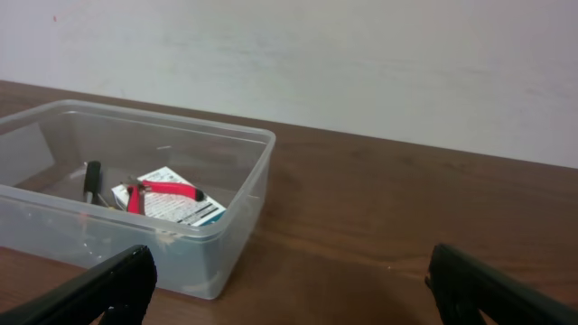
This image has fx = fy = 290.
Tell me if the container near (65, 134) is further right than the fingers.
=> No.
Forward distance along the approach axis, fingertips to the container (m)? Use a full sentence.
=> For the fingertips to be even with the container, the arm must advance 0.307m.
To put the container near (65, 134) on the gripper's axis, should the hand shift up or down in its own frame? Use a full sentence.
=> For pointing at the container near (65, 134), the required vertical shift in the end effector's frame is down.
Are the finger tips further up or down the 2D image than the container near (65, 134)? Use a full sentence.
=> The finger tips are further down in the 2D image.
